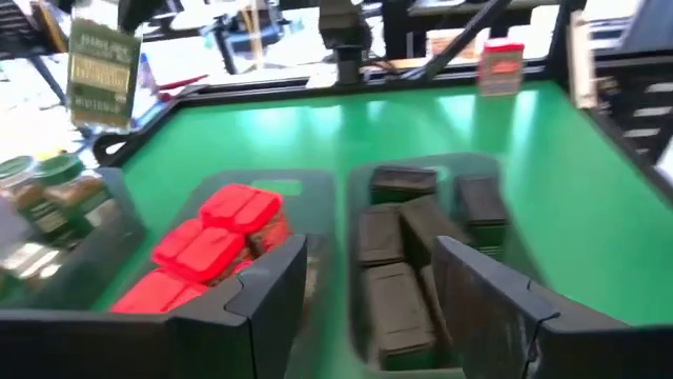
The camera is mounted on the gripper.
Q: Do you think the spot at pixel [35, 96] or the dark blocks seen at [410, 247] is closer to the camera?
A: The dark blocks seen at [410, 247] is closest.
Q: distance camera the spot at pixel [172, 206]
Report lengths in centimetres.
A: 45.7 centimetres from the camera.
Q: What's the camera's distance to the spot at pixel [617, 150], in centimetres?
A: Roughly 41.6 centimetres.
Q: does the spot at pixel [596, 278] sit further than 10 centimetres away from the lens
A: Yes.
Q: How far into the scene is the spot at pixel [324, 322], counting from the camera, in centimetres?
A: Looks like 29.2 centimetres.
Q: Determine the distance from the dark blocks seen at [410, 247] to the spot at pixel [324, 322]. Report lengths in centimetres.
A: Roughly 10.7 centimetres in a straight line.
